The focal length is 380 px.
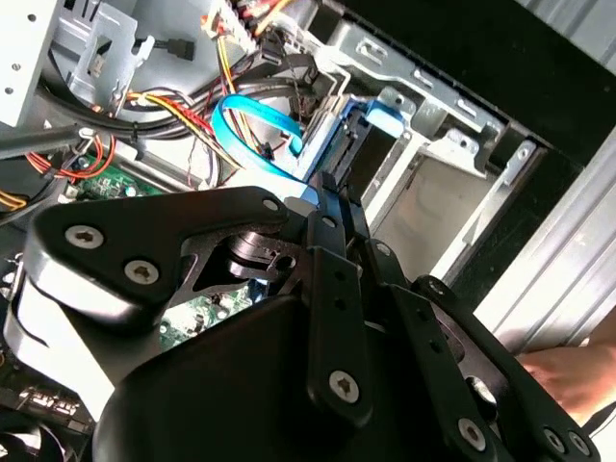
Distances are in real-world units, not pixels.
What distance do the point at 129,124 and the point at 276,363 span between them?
23.8cm

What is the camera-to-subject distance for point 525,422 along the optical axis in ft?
0.277

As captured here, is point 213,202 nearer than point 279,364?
No

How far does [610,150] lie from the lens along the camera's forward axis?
1.123 ft

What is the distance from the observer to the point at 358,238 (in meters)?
0.134

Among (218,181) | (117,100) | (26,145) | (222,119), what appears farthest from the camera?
(218,181)

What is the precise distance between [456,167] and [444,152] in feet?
0.186

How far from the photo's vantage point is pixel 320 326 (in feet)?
0.245

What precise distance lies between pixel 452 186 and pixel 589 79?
0.098 meters

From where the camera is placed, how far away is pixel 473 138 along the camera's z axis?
0.556 ft

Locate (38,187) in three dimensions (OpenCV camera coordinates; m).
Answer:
(-0.223, -0.035, 0.314)

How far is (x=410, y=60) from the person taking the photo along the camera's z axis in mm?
150

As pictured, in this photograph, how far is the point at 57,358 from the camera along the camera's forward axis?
0.235 ft

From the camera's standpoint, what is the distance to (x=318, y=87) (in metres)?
0.274

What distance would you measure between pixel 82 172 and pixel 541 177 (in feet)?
0.973

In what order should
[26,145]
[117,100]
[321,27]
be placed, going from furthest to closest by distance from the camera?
[117,100]
[26,145]
[321,27]

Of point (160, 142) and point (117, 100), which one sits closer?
point (117, 100)

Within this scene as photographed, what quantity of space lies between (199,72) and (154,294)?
275mm

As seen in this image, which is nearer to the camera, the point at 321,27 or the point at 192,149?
the point at 321,27

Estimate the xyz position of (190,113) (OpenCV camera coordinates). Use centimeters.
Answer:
(-7.4, -7.4, 24.1)

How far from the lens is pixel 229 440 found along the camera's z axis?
5.6cm

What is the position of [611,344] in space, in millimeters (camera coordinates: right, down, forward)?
(313, 118, 387)

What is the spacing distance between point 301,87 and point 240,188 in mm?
161
